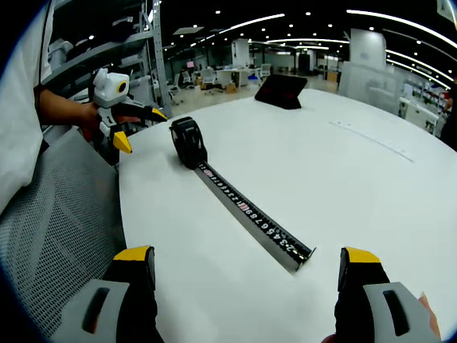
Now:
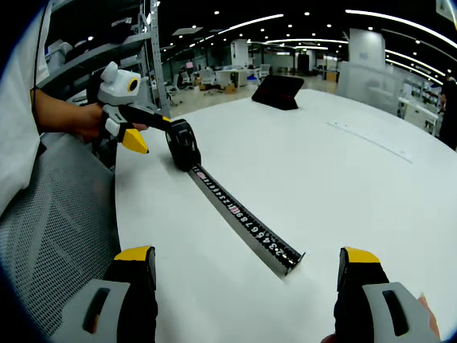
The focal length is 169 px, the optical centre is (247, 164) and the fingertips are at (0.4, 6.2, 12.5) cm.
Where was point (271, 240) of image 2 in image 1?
[282, 236]
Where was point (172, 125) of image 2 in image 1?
[178, 123]
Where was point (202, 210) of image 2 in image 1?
[208, 207]
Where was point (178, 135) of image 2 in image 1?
[185, 132]
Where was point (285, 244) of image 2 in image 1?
[295, 239]
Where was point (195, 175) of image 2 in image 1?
[202, 172]
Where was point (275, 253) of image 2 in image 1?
[285, 249]
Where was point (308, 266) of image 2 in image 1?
[317, 261]
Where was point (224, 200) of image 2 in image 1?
[232, 197]
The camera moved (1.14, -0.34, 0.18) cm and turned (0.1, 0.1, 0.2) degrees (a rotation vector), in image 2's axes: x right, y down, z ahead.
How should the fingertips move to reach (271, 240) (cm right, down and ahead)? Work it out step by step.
Same point in image 1: (282, 236)
Lens distortion: too large to triangulate
Estimated depth ≈ 16.9 cm
Right of the camera ≈ 2.6 cm
Down from the camera ≈ 8.2 cm
Offset = (right, down, depth) - fingertips = (2.6, 8.2, 16.9) - (0.4, 6.2, 12.5) = (2.2, 2.0, 4.4) cm
Between the fingers? no
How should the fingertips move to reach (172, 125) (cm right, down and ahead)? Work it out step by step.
Same point in image 1: (178, 123)
Lens distortion: small
Corrected for the turn = (178, 123) rotated by (-0.1, -0.1, -0.2) degrees = (178, 124)
Parallax in x = 178 - 172 = 6 px, too small to triangulate
Estimated depth ≈ 28.1 cm
Right of the camera ≈ -13.7 cm
Down from the camera ≈ -7.2 cm
Offset = (right, down, depth) - fingertips = (-13.7, -7.2, 28.1) - (0.4, 6.2, 12.5) = (-14.1, -13.4, 15.6) cm
Between the fingers? no
